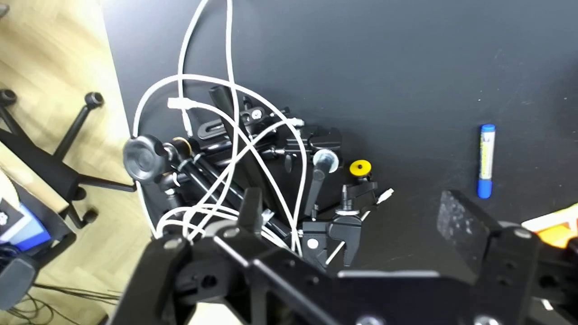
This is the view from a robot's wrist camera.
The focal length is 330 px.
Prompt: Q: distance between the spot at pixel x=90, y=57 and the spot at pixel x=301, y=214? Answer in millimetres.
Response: approximately 1291 mm

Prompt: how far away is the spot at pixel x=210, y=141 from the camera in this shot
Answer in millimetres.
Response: approximately 574 mm

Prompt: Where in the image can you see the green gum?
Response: not in the image

